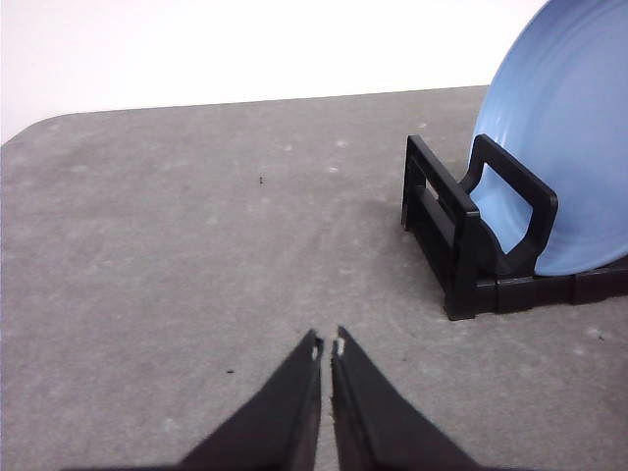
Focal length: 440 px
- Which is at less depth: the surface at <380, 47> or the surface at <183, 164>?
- The surface at <183, 164>
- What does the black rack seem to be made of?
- Plastic, by the look of it
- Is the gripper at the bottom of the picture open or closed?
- The gripper looks closed, or very nearly so.
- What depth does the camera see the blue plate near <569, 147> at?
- Roughly 30.9cm
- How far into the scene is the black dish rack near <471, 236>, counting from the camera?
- Roughly 25.4cm
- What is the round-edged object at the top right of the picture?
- A blue plate
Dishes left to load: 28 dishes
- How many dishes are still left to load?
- There are 28 dishes left to load.
